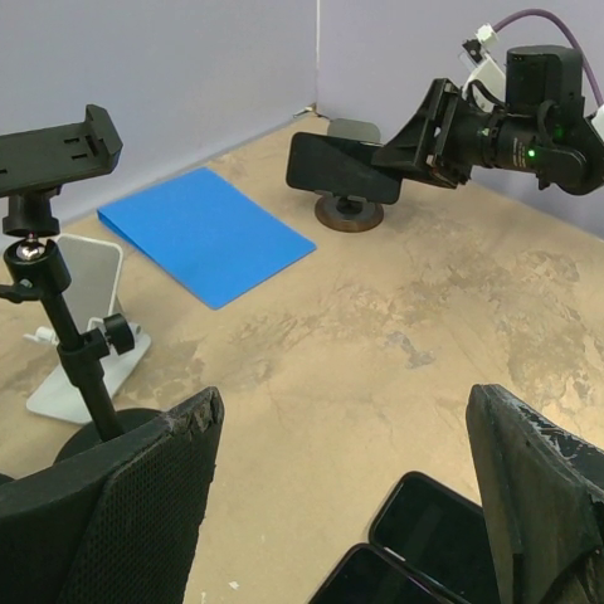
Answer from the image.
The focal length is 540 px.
1. Do we move right or left to line up with the thin dark phone @ (429,529)?
Right
2. How far must the fingertips go to be at the phone stand @ (92,257)?
39.9 cm
